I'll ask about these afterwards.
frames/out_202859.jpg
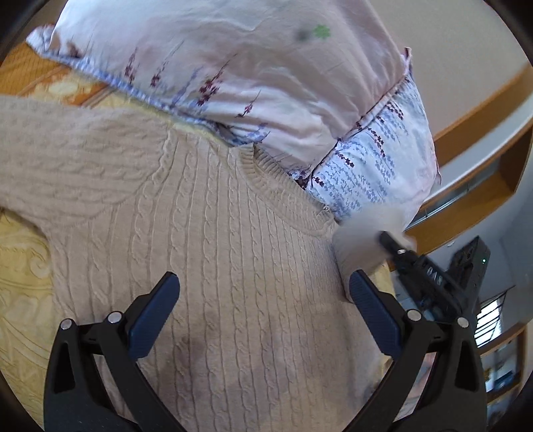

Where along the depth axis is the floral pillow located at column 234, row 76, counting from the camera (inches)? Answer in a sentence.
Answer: Along the camera's viewing axis, the floral pillow located at column 234, row 76 is 7.6 in out.
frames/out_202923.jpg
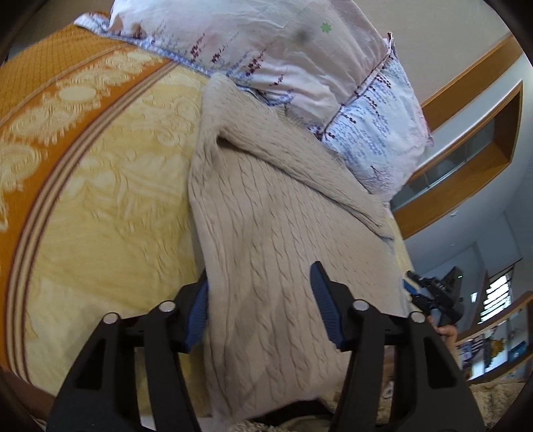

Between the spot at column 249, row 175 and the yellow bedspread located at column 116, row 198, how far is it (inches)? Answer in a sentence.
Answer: The yellow bedspread located at column 116, row 198 and the spot at column 249, row 175 are 4.7 in apart.
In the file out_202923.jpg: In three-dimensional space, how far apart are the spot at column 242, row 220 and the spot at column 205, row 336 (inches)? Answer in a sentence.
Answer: As the crow flies, the spot at column 242, row 220 to the spot at column 205, row 336 is 3.4 in.
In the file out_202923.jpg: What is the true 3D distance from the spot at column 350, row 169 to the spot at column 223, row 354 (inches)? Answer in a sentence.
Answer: In the real scene, the spot at column 350, row 169 and the spot at column 223, row 354 are separated by 20.4 in, point to point.
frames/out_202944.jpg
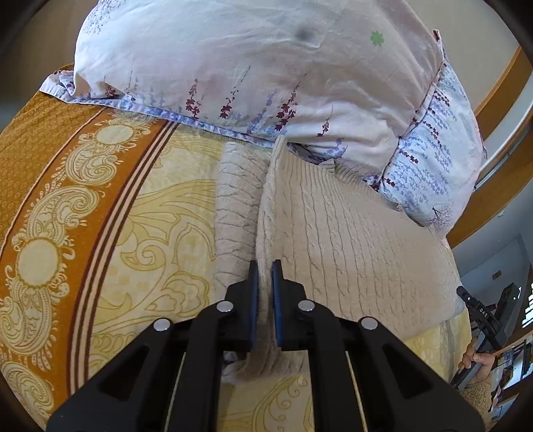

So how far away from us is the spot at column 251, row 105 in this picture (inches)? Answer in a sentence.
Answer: Relative to the camera, the spot at column 251, row 105 sits at a depth of 7.5 in.
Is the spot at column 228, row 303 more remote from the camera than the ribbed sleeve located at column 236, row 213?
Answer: No.
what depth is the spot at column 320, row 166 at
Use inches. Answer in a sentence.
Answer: The spot at column 320, row 166 lies at roughly 10.3 in from the camera.
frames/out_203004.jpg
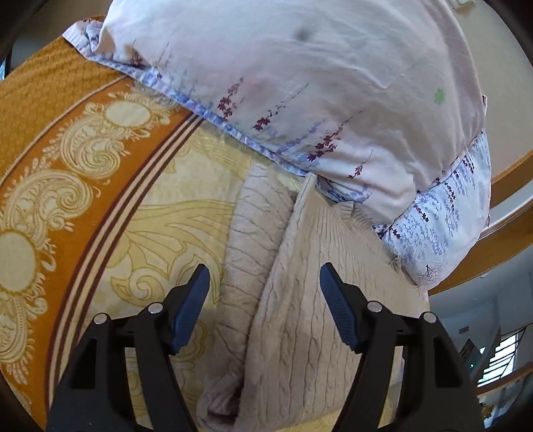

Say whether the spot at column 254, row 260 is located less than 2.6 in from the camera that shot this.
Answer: No.
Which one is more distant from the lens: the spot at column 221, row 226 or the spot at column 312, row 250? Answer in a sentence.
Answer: Measured from the camera, the farther of the spot at column 221, row 226 and the spot at column 312, row 250 is the spot at column 312, row 250.
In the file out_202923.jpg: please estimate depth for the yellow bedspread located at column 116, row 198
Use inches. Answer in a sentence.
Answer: The image puts the yellow bedspread located at column 116, row 198 at a depth of 3.9 in.
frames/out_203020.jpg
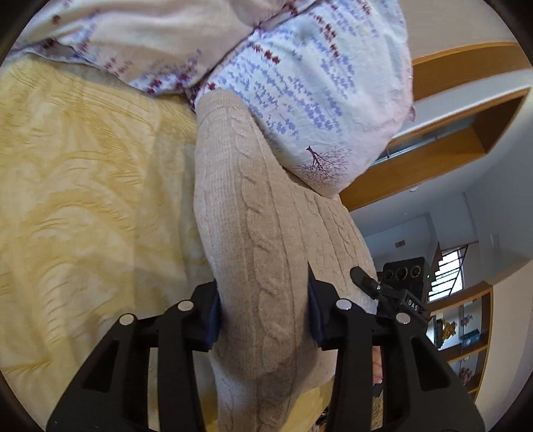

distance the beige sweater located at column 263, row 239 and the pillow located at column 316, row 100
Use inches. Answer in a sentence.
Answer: The direct distance between the beige sweater located at column 263, row 239 and the pillow located at column 316, row 100 works out to 8.0 in.
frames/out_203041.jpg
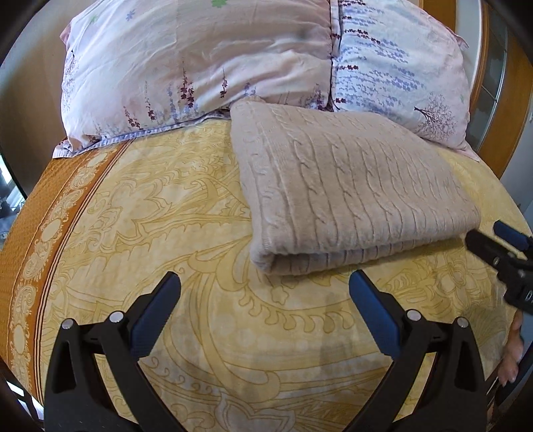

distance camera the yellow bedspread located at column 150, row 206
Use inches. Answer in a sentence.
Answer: Measured from the camera, the yellow bedspread located at column 150, row 206 is 6.8 in away.
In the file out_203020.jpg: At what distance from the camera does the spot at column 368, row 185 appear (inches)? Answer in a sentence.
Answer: The camera is separated from the spot at column 368, row 185 by 60.2 in.
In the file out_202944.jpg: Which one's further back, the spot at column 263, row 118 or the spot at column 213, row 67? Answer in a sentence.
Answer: In terms of distance to the camera, between the spot at column 263, row 118 and the spot at column 213, row 67 the larger belongs to the spot at column 263, row 118.
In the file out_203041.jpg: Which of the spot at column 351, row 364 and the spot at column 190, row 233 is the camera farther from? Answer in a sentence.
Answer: In terms of distance to the camera, between the spot at column 351, row 364 and the spot at column 190, row 233 the larger belongs to the spot at column 190, row 233.
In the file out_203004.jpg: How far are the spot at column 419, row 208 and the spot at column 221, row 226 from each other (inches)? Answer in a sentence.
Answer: The spot at column 419, row 208 and the spot at column 221, row 226 are 13.8 in apart.
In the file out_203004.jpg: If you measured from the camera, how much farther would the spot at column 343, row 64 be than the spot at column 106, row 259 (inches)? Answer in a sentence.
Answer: Seen from the camera, the spot at column 343, row 64 lies further off than the spot at column 106, row 259 by about 1.2 in.
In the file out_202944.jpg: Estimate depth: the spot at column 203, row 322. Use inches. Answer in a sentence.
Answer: In camera coordinates, the spot at column 203, row 322 has a depth of 2.6 in.
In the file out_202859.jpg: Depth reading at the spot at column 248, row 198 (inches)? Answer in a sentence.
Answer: The estimated depth of the spot at column 248, row 198 from the camera is 9.7 in.
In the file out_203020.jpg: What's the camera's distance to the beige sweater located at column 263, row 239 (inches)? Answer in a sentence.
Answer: The camera sees the beige sweater located at column 263, row 239 at a depth of 3.6 in.
